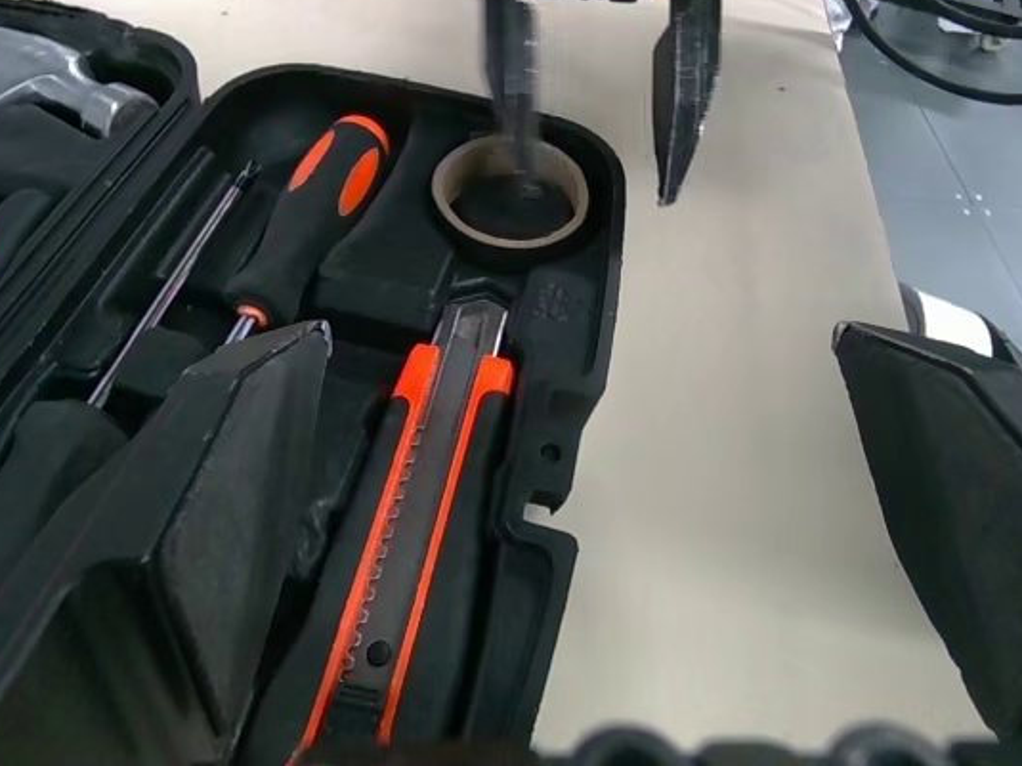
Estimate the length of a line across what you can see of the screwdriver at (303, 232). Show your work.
Real span ~ 2.0 cm
Edges: (272, 213), (329, 248)
Apparent span = sqrt((329 - 272)**2 + (248 - 213)**2) = 67 px
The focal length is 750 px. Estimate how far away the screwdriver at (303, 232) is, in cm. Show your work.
Depth = focal length * real span / apparent span = 750 * 2.0 / 67 = 22.4 cm
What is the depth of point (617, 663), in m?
0.18
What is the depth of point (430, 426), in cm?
19.1
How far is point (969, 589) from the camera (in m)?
0.07
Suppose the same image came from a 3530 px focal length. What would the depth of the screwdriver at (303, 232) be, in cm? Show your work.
Depth = focal length * real span / apparent span = 3530 * 2.0 / 67 = 105.4 cm
